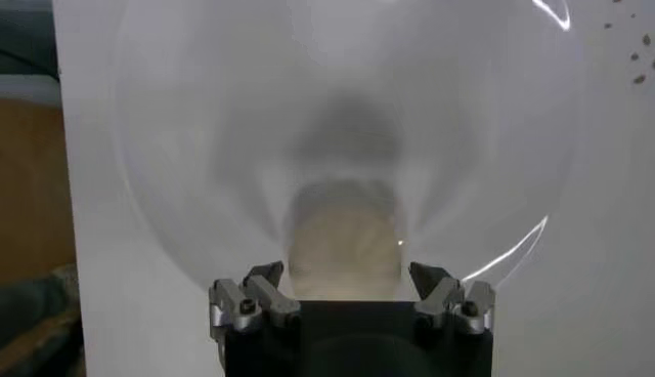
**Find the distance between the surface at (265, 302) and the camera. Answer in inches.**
6.2 inches

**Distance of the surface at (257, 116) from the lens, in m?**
0.239 metres

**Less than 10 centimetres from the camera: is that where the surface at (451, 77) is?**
No

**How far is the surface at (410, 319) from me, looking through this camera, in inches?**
6.1 inches

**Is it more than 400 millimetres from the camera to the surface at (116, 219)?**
No

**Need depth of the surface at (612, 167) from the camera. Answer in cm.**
26.7 centimetres

